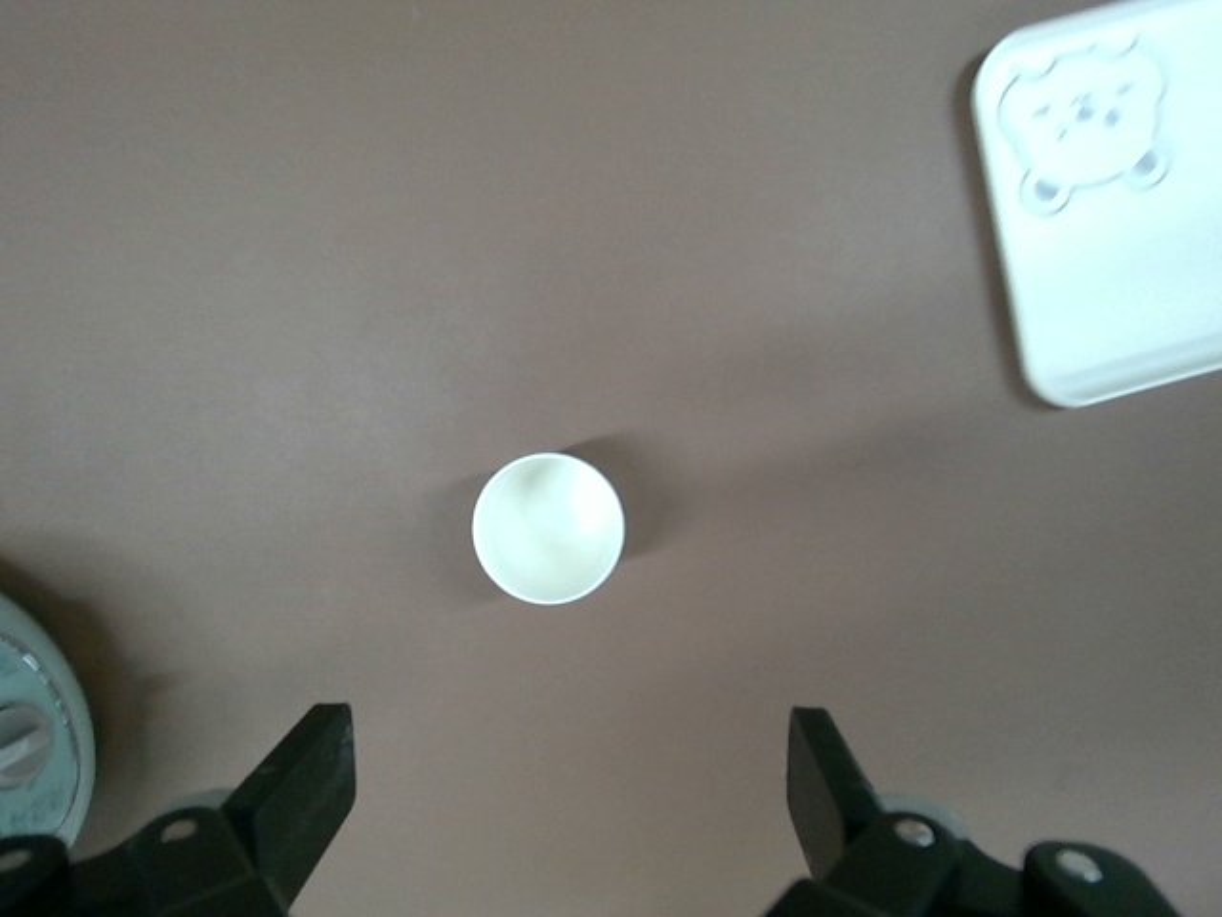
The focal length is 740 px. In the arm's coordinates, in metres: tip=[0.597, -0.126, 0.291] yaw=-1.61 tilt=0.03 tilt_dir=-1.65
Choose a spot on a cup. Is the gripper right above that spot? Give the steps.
Cup: at (548, 514)
Spot straight below the gripper: (585, 527)
Error right in the picture ~ -0.022 m
Error up in the picture ~ 0.008 m
Picture right, in the arm's axes = (cos(yaw), sin(yaw)) = (cos(-1.61), sin(-1.61)) = (-0.039, -0.999)
Picture up, in the arm's axes = (-sin(yaw), cos(yaw)) = (0.999, -0.039)
Move = error right * picture right + error up * picture up = -0.022 * (-0.039, -0.999) + 0.008 * (0.999, -0.039) = (0.009, 0.022) m
New position = tip + move = (0.597, -0.126) + (0.009, 0.022) = (0.606, -0.104) m
Length of the move = sqrt(0.009**2 + 0.022**2) = 0.024 m
Lined up (within 0.02 m)? 0.024 >= 0.02, so no
